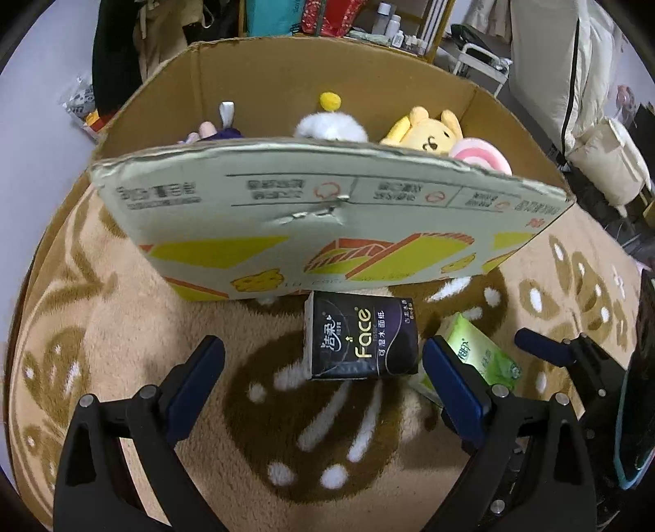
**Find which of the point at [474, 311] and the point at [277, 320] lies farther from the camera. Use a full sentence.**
Checking the point at [474, 311] against the point at [277, 320], the farther from the camera turns out to be the point at [474, 311].

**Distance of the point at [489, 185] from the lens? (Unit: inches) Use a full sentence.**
From the lens, the point at [489, 185] is about 3 inches away.

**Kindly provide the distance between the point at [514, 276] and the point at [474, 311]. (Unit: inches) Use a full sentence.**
The segment joining the point at [514, 276] and the point at [474, 311] has a length of 3 inches.

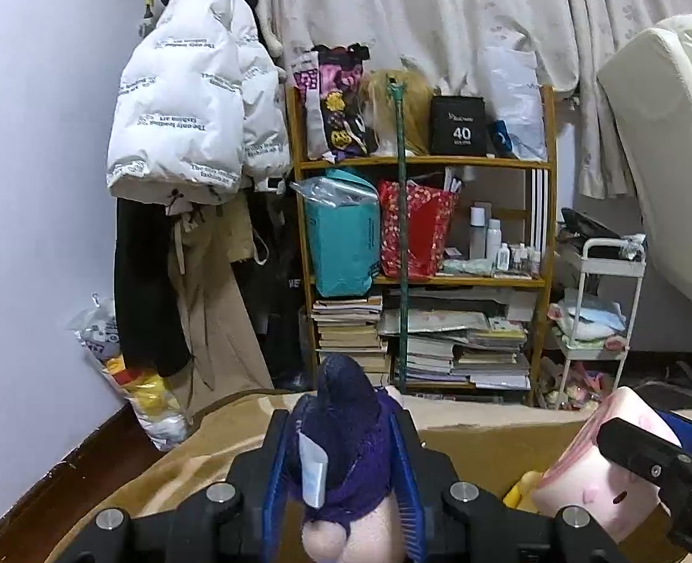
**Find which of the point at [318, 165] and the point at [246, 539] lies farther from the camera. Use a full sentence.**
Checking the point at [318, 165] against the point at [246, 539], the farther from the camera turns out to be the point at [318, 165].

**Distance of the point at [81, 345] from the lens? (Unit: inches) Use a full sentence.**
From the lens, the point at [81, 345] is about 35 inches away.

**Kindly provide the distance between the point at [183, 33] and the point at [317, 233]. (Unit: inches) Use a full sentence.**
The segment joining the point at [183, 33] and the point at [317, 233] has a length of 24 inches.

